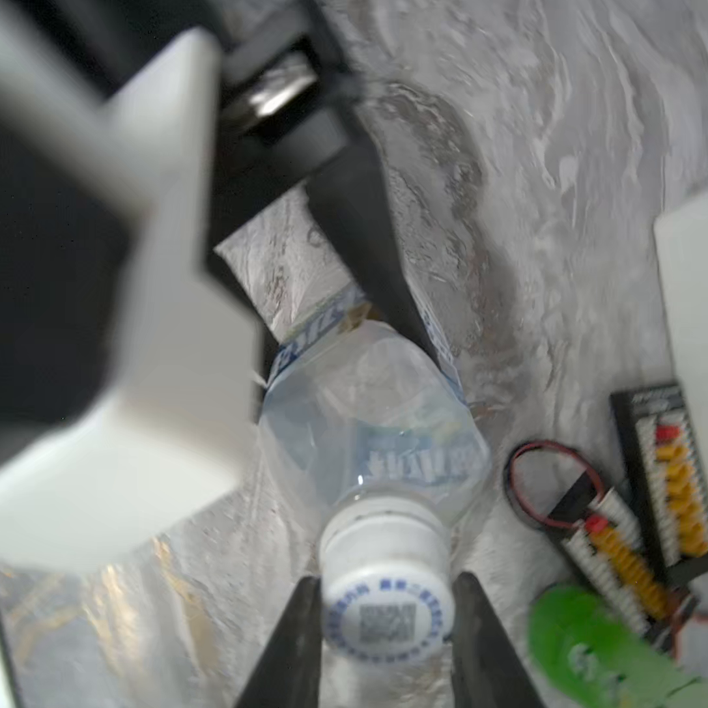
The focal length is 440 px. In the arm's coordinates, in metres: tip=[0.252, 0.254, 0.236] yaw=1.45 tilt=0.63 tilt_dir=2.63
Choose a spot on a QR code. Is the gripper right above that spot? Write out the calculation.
QR code: pixel (385, 618)
Going straight down, the gripper lands at: (393, 601)
Error right in the image ≈ -0.004 m
Error up in the image ≈ 0.001 m
Image right, in the arm's axes = (cos(yaw), sin(yaw)) = (cos(1.45), sin(1.45)) = (0.121, 0.993)
Image up, in the arm's axes = (-sin(yaw), cos(yaw)) = (-0.993, 0.121)
Move = error right · image right + error up · image up = -0.004 · (0.121, 0.993) + 0.001 · (-0.993, 0.121) = (-0.001, -0.004) m
Goal = tip + move = (0.252, 0.254) + (-0.001, -0.004) = (0.251, 0.250) m
Distance to move = √((-0.001)² + (-0.004)²) = 0.004 m
Lined up (within 0.02 m)? 0.004 < 0.02, so yes
